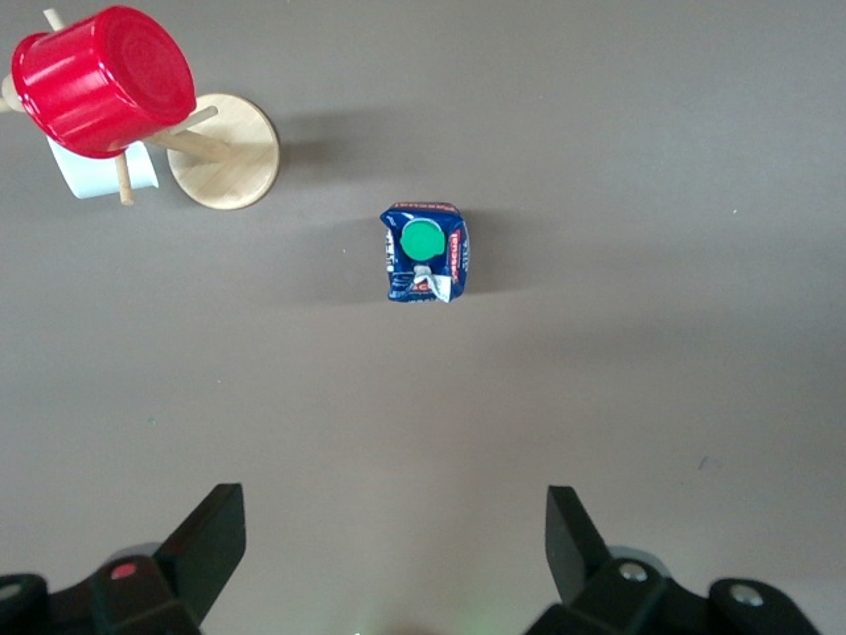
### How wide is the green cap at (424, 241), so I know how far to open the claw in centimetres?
about 3.4 centimetres

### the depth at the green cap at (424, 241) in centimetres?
about 40.0 centimetres

